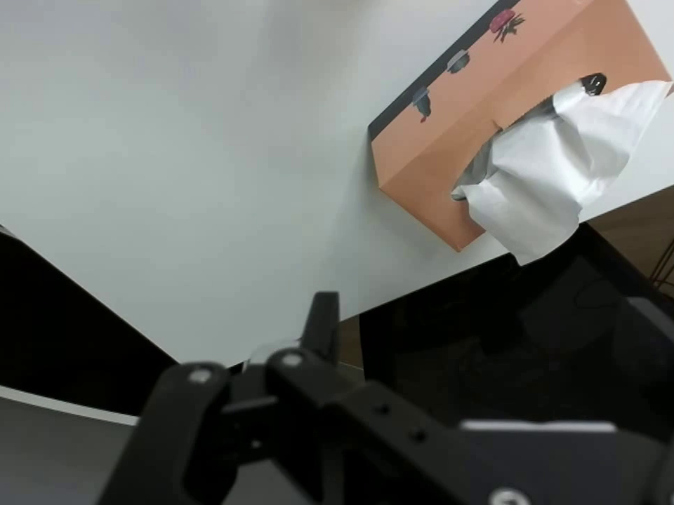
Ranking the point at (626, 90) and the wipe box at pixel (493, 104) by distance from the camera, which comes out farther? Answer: the wipe box at pixel (493, 104)
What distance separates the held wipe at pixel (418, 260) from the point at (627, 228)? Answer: I don't see the held wipe anywhere in the frame.
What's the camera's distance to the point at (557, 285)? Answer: about 28.8 inches
